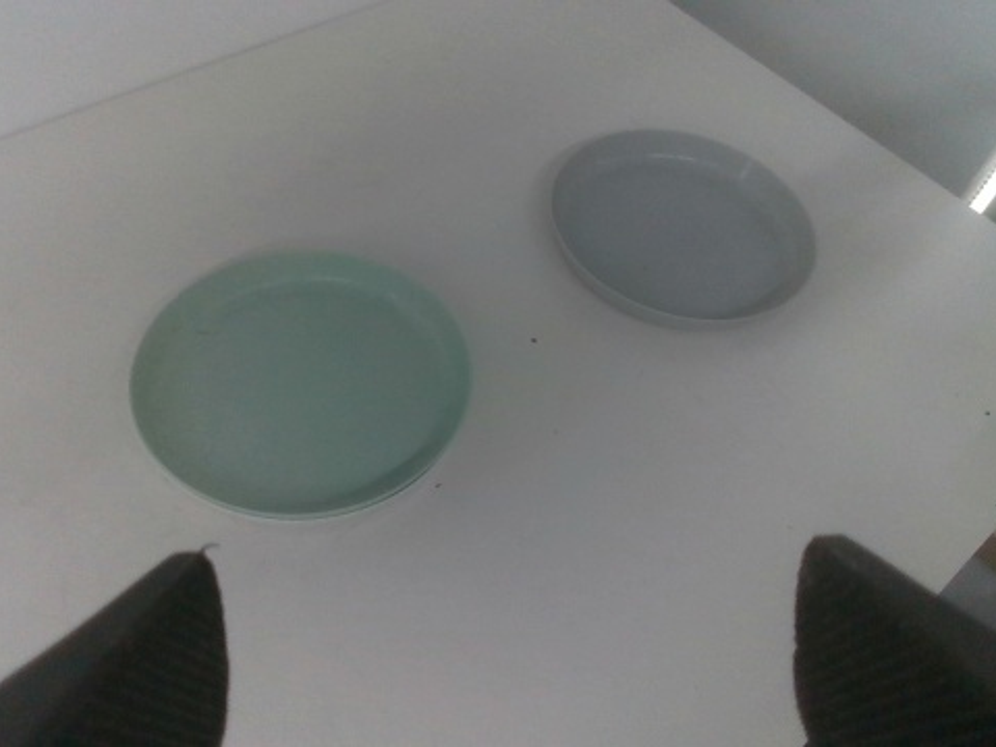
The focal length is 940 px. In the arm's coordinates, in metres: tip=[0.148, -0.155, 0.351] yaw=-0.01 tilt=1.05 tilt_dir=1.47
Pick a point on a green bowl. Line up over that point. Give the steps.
Green bowl: pixel (301, 378)
Spot straight below the gripper: below the image
Offset right in the image ~ -0.061 m
Offset up in the image ~ 0.285 m
Image right, in the arm's axes = (cos(yaw), sin(yaw)) = (cos(-0.01), sin(-0.01)) = (1.000, -0.010)
Image up, in the arm's axes = (-sin(yaw), cos(yaw)) = (0.010, 1.000)
Move = offset right * image right + offset up * image up = -0.061 * (1.000, -0.010) + 0.285 * (0.010, 1.000) = (-0.058, 0.286) m
Goal = tip + move = (0.148, -0.155) + (-0.058, 0.286) = (0.090, 0.131) m
Distance to move = sqrt((-0.058)**2 + 0.286**2) = 0.292 m
Lined up already (within 0.02 m)? 0.292 >= 0.02, so no
